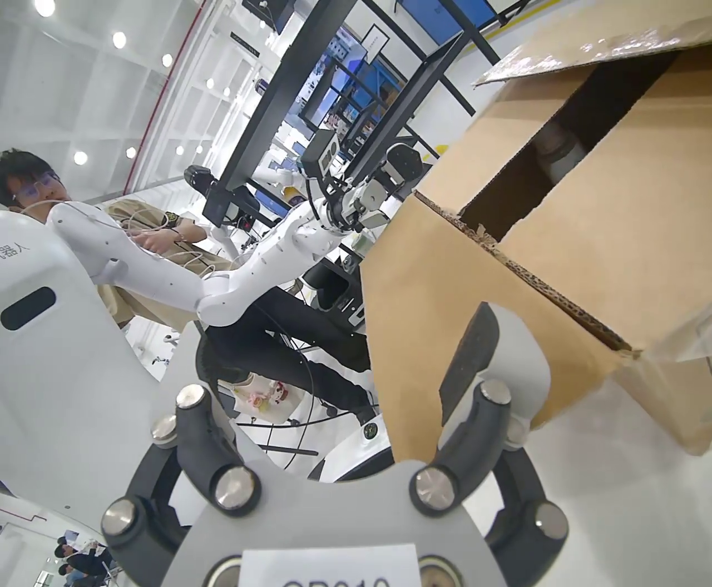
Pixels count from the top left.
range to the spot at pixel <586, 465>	20 centimetres
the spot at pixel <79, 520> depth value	31 centimetres
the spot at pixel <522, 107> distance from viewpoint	23 centimetres
